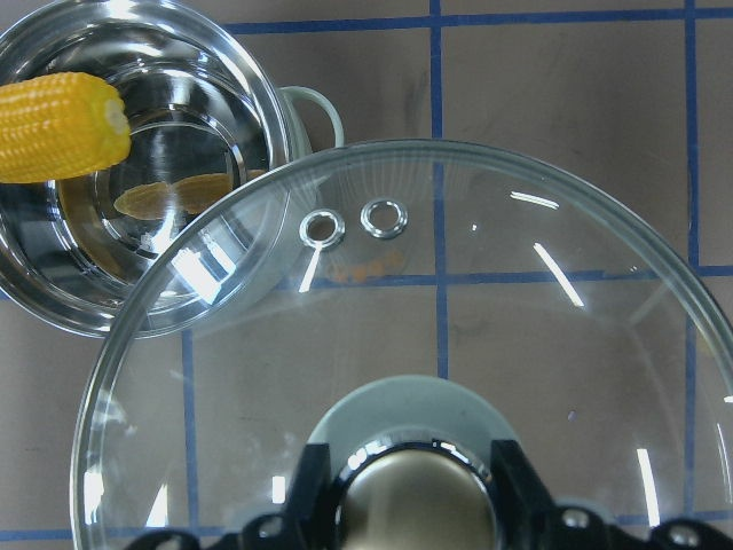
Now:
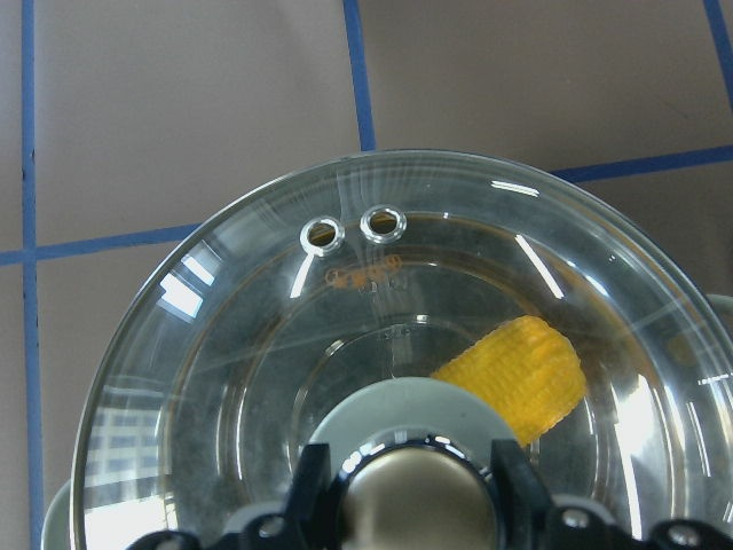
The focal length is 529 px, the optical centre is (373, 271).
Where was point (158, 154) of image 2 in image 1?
out of view
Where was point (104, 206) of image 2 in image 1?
out of view
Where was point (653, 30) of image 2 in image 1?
out of view
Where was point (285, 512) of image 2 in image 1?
on the gripper
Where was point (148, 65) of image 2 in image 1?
out of view
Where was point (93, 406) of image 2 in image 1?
out of view
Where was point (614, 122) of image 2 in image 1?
out of view
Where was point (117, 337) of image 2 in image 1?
out of view
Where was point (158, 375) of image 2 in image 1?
out of view
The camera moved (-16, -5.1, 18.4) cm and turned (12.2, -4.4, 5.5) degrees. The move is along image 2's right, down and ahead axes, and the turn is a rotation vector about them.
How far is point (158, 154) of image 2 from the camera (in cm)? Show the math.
In image 1: out of view, so can't triangulate
Depth by eye: about 36.5 cm
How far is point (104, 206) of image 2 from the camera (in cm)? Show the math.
In image 1: out of view, so can't triangulate
Depth by eye: about 36.3 cm
